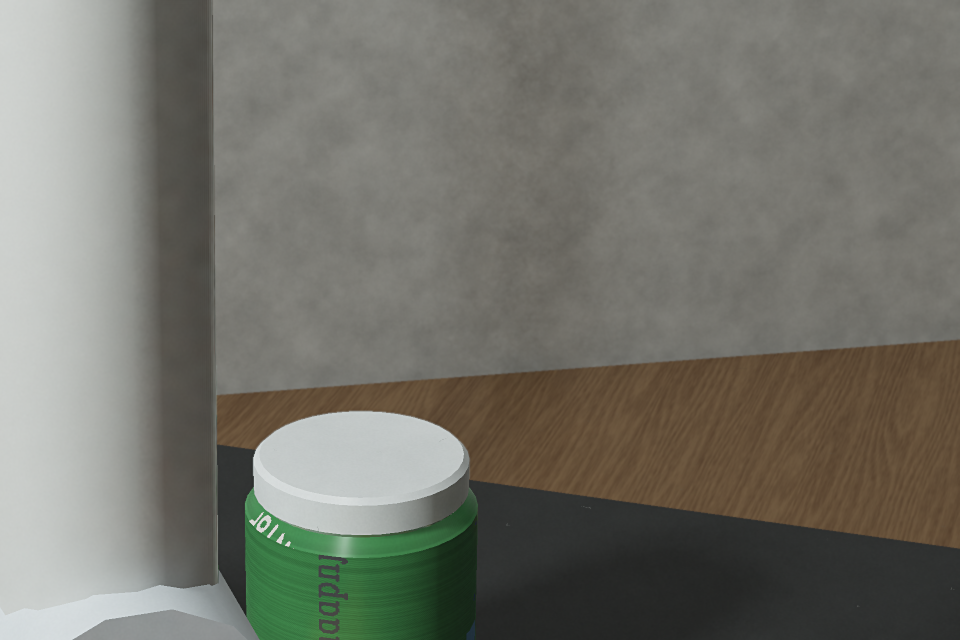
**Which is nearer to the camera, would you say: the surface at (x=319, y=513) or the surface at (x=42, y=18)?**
the surface at (x=42, y=18)

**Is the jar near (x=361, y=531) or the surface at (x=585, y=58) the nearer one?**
the jar near (x=361, y=531)

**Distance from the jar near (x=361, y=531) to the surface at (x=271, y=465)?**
around 4.3 cm

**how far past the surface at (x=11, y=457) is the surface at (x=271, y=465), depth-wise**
around 26.5 cm

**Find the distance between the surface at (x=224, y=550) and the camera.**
around 115.2 cm

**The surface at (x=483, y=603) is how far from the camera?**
around 111.3 cm

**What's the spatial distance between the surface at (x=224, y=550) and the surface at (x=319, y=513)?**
around 21.5 cm

